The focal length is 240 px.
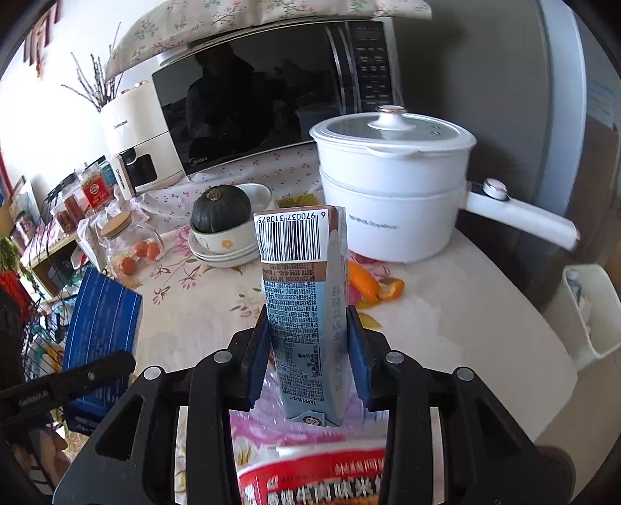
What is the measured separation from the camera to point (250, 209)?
390mm

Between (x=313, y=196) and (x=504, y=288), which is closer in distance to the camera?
(x=504, y=288)

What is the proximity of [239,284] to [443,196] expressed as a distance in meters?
0.319

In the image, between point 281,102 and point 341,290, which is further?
point 281,102

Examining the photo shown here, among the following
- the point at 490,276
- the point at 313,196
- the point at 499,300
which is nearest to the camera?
the point at 499,300

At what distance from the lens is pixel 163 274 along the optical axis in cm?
41.5

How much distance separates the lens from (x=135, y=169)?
1.524 feet

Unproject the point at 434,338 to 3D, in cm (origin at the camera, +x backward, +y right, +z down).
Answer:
(-24.2, 14.6, 10.0)

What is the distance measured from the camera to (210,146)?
41.3cm

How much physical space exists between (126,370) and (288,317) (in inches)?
5.32

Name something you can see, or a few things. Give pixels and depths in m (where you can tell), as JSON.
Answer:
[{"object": "white bin", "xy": [590, 311]}, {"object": "blue box", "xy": [101, 319]}, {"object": "dark squash", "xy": [225, 222], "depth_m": 0.357}, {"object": "red snack packet", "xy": [311, 478]}, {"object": "microwave", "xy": [264, 97], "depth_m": 0.373}, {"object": "glass jar", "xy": [128, 245]}]

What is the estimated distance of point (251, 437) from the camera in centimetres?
19.1

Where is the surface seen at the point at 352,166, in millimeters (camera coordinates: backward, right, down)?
(-262, 49, -100)

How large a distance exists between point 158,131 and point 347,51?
0.466 meters

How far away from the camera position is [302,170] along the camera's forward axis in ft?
1.689

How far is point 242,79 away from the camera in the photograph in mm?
339

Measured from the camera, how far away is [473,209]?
0.918 feet

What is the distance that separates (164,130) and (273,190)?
1.075ft
